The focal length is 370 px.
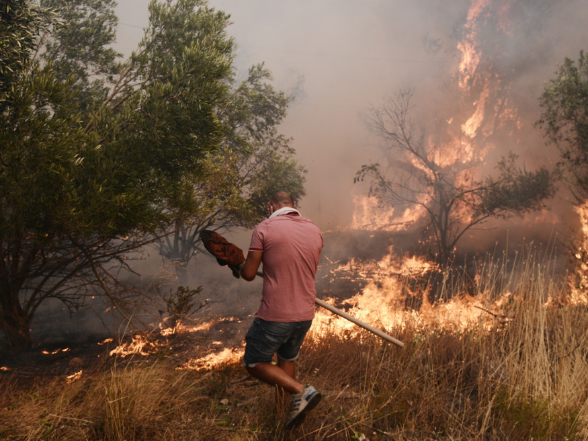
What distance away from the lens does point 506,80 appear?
19934 mm

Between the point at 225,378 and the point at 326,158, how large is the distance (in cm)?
2213

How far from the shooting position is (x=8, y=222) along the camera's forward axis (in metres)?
4.87

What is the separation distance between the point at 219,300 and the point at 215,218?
4.90m

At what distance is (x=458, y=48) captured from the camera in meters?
22.4

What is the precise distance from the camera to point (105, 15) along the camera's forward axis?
8.84 meters

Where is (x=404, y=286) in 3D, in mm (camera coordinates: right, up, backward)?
(3880, -2303, -13069)

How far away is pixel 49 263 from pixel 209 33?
5048mm

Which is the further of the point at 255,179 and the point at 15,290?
the point at 255,179

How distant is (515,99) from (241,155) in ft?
52.9

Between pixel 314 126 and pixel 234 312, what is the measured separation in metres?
17.4

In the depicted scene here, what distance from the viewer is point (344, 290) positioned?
1376 cm

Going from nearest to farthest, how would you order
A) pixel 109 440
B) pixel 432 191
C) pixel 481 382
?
pixel 109 440 < pixel 481 382 < pixel 432 191

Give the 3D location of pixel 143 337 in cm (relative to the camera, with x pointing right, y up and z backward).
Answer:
(-254, -198, -631)

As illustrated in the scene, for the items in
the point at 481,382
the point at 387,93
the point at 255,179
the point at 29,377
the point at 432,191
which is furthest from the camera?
the point at 387,93

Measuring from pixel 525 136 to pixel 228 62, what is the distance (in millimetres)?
18178

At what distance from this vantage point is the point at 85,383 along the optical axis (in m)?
4.18

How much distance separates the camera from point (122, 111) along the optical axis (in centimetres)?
620

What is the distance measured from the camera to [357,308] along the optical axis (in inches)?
444

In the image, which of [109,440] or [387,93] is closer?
[109,440]

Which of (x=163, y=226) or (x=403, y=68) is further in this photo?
(x=403, y=68)

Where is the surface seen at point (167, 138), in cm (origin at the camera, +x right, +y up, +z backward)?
(-196, 128, -581)

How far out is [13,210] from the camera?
5.06 m
